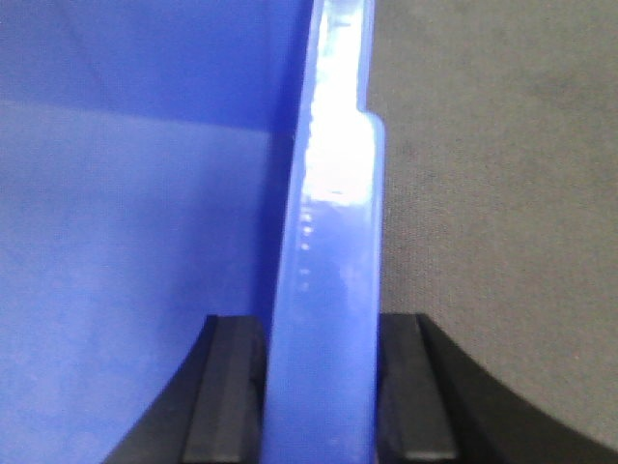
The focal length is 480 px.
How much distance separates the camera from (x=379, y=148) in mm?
129

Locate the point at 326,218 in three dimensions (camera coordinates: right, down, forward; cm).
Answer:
(0.5, 0.1, 11.9)

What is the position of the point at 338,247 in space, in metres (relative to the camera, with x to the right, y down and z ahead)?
(0.007, 0.008, 0.115)

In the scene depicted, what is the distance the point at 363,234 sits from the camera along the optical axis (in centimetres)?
11.6

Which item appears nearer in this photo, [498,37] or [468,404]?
[468,404]

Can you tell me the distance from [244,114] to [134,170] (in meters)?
0.08

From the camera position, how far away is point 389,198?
12.97 inches

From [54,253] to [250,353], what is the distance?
226mm

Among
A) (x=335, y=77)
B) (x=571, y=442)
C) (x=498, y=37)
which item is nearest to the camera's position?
(x=571, y=442)

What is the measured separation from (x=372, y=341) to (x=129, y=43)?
224 mm

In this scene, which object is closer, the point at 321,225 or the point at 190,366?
the point at 190,366

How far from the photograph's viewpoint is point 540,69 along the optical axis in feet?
1.25

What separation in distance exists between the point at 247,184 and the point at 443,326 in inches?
5.97

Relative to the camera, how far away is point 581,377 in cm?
29.2

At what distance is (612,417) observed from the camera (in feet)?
0.93

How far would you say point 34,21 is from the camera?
244 millimetres

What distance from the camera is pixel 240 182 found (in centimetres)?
30.4

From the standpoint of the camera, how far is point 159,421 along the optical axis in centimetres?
7.9

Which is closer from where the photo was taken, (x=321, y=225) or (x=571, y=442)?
(x=571, y=442)

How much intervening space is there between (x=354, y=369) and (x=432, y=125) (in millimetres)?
284

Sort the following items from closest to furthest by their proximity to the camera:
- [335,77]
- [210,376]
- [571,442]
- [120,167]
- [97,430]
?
1. [571,442]
2. [210,376]
3. [335,77]
4. [97,430]
5. [120,167]

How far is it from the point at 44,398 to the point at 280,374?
0.20 metres

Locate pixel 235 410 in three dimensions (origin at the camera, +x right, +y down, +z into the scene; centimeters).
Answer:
(-1.3, 3.4, 8.3)
